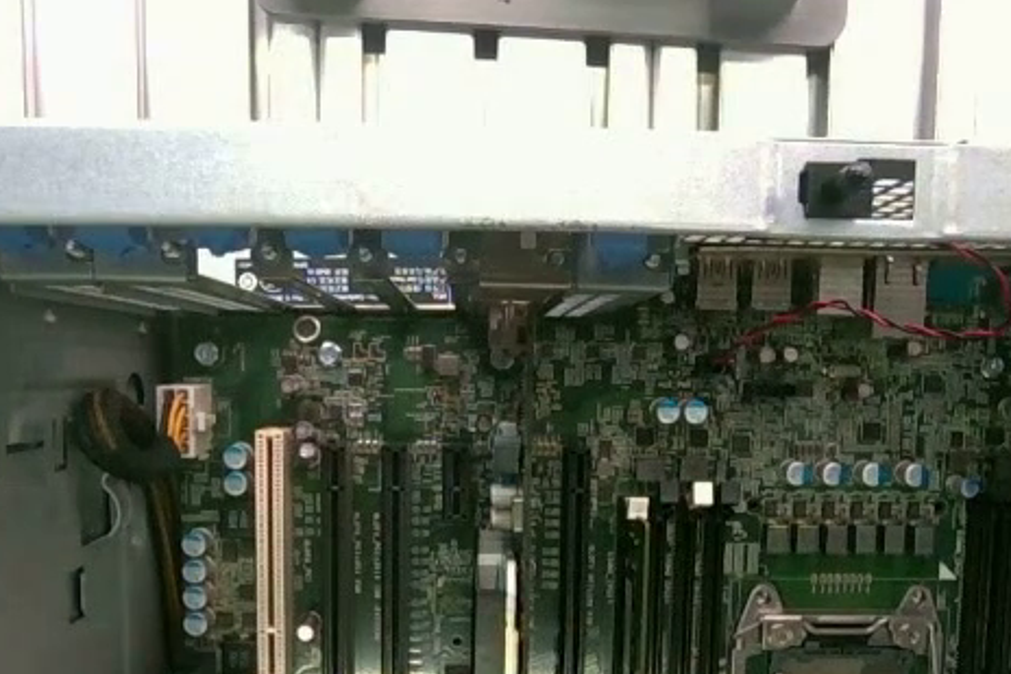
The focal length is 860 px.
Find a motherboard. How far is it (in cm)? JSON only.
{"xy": [656, 533], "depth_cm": 29.5}
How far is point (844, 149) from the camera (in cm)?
14.2
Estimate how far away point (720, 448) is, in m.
0.297
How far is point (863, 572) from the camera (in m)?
0.302
